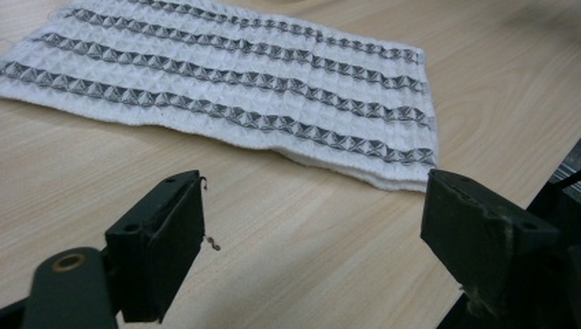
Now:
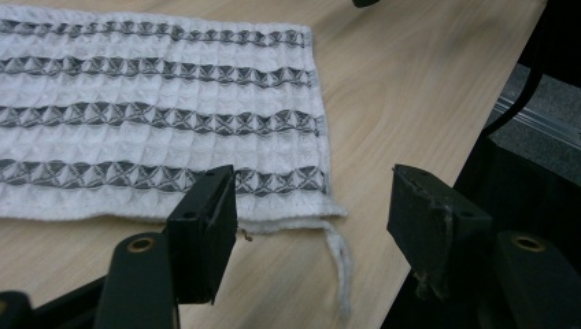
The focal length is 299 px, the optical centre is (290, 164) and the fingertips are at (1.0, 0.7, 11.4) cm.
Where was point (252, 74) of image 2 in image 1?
[378, 76]
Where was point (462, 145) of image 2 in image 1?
[549, 163]
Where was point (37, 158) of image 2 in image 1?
[224, 103]
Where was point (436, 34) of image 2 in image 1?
[528, 74]
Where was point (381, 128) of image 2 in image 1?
[479, 136]
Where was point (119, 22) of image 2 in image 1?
[277, 21]
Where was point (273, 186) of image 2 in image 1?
[396, 157]
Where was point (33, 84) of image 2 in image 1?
[216, 54]
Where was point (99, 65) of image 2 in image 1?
[262, 49]
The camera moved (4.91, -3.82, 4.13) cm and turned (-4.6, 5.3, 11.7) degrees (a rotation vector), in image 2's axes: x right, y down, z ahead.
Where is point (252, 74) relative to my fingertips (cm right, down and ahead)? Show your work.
In image 1: (378, 76)
Lens distortion: small
Without the rotation = (378, 76) rotated by (4.6, -5.3, -11.7) degrees = (329, 38)
Shift in x = 329 - 252 = 77 px
Pixels from centre = 329 - 290 = 39 px
Depth = (focal length × move right - pixels from centre × move ahead) / shift = (299 × 4.91 - 39 × 4.13) / 77 = (1468.09 - 161.07) / 77 = 1307.02 / 77 = 17.0 cm
Right of the camera = (x - centre x) × depth / focal length = (252 - 290) × 17.0 / 299 = -2.2 cm
Down from the camera = (y - centre y) × depth / focal length = (74 - 164) × 17.0 / 299 = -5.1 cm
From the fingertips = (right, down, depth) - fingertips = (-2.2, -5.1, 17.0) - (1.0, 0.7, 11.4) = (-3.2, -5.8, 5.6) cm
Between the fingers? no
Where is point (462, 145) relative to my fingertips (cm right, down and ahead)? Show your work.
In image 1: (549, 163)
Lens distortion: small
Without the rotation = (549, 163) rotated by (4.6, -5.3, -11.7) degrees = (499, 93)
Shift in y = 93 - 145 = -52 px
Pixels from centre = 93 - 164 = -71 px
Depth = (focal length × move down - pixels from centre × move ahead) / shift = (299 × (-3.82) - (-71) × 4.13) / (-52) = (-1142.18 - (-293.23)) / (-52) = -848.95 / (-52) = 16.3 cm
Right of the camera = (x - centre x) × depth / focal length = (462 - 290) × 16.3 / 299 = 9.4 cm
Down from the camera = (y - centre y) × depth / focal length = (145 - 164) × 16.3 / 299 = -1.0 cm
From the fingertips = (right, down, depth) - fingertips = (9.4, -1.0, 16.3) - (1.0, 0.7, 11.4) = (8.4, -1.7, 4.9) cm
Between the fingers? no
